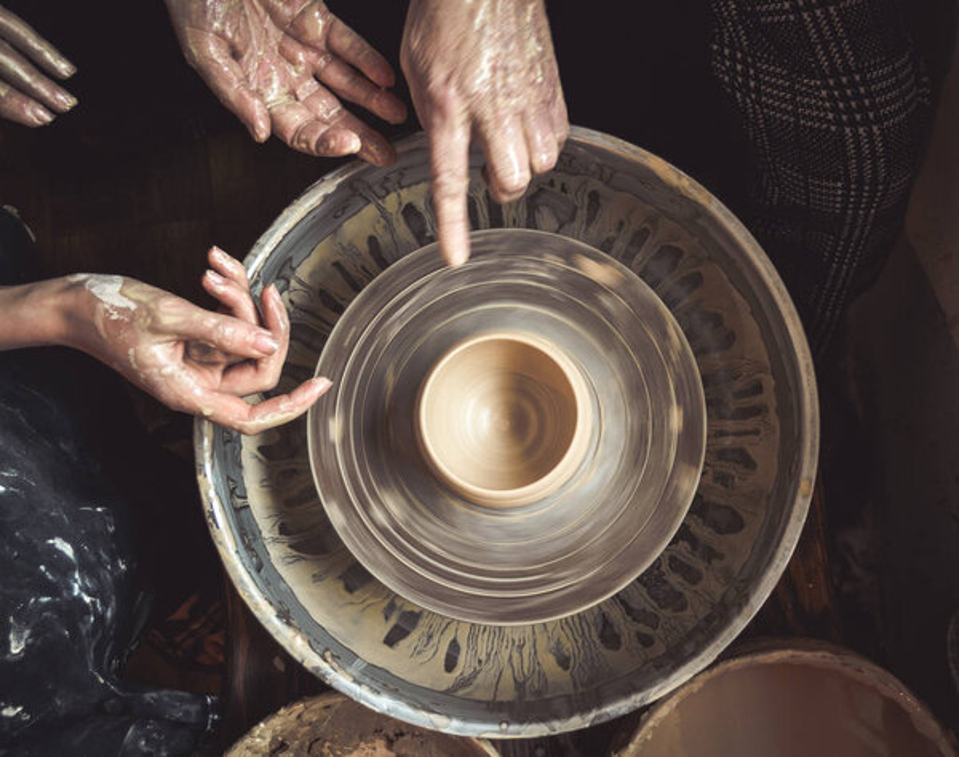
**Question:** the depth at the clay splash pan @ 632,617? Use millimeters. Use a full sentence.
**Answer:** Along the camera's viewing axis, the clay splash pan @ 632,617 is 768 mm out.

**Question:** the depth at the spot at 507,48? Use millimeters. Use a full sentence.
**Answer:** Along the camera's viewing axis, the spot at 507,48 is 728 mm out.

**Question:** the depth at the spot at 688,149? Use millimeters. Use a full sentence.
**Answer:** Along the camera's viewing axis, the spot at 688,149 is 952 mm out.

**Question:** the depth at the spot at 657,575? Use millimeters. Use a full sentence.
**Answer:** Along the camera's viewing axis, the spot at 657,575 is 774 mm out.

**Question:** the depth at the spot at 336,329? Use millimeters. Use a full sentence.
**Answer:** Along the camera's viewing axis, the spot at 336,329 is 781 mm out.

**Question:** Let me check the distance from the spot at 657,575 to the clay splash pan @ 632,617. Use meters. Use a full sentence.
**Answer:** A straight line from the spot at 657,575 to the clay splash pan @ 632,617 would be 0.034 m long.

